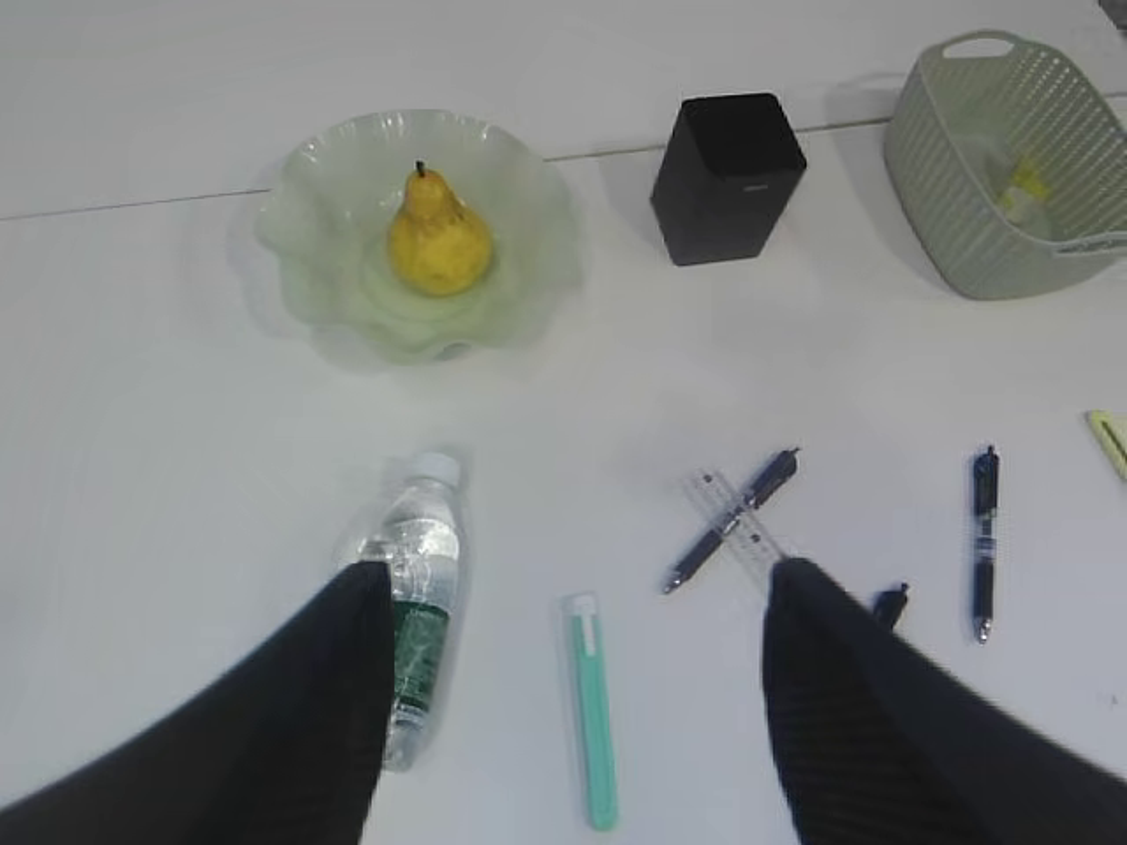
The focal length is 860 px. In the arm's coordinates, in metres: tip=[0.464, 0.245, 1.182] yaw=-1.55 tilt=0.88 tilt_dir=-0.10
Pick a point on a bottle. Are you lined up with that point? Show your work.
Bottle: pixel (419, 532)
Spot straight below the gripper: (454, 811)
Error right in the image ≈ -0.032 m
Error up in the image ≈ 0.142 m
Image right, in the arm's axes = (cos(yaw), sin(yaw)) = (cos(-1.55), sin(-1.55)) = (0.021, -1.000)
Image up, in the arm's axes = (-sin(yaw), cos(yaw)) = (1.000, 0.021)
Move = error right × image right + error up × image up = -0.032 × (0.021, -1.000) + 0.142 × (1.000, 0.021) = (0.141, 0.035) m
Goal = tip + move = (0.464, 0.245) + (0.141, 0.035) = (0.605, 0.280) m
Length of the move = √(0.141² + 0.035²) = 0.145 m
Lined up (within 0.02 m)? 0.145 ≥ 0.02, so no
